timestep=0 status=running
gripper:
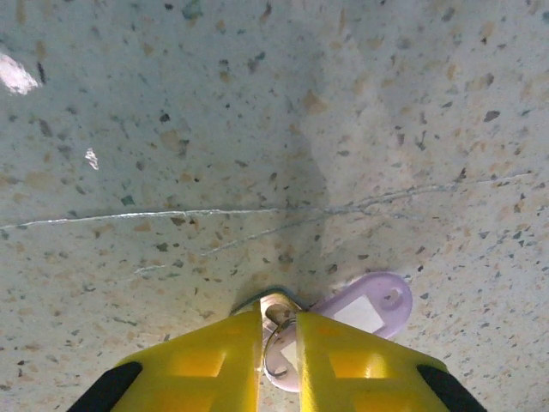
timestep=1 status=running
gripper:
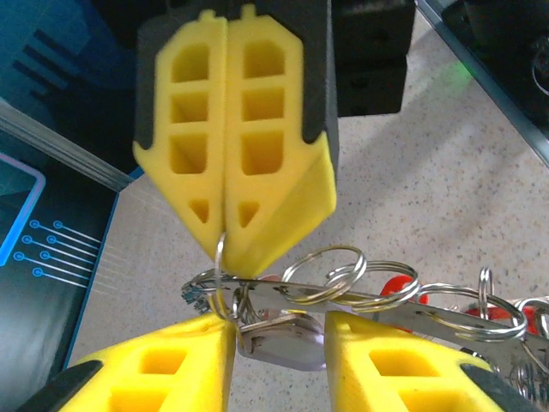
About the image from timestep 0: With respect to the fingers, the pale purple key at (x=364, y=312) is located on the right.
